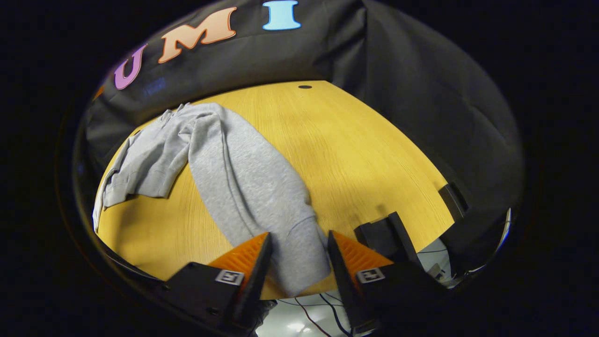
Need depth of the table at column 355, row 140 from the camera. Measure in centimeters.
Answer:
26.0 centimeters
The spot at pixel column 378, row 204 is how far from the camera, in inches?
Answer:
6.8 inches
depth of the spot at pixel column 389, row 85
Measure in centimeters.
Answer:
50.7 centimeters
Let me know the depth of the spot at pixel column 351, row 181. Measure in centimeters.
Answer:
19.8 centimeters
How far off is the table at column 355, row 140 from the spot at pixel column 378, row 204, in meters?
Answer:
0.145 meters
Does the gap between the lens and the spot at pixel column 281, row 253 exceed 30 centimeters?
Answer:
Nope
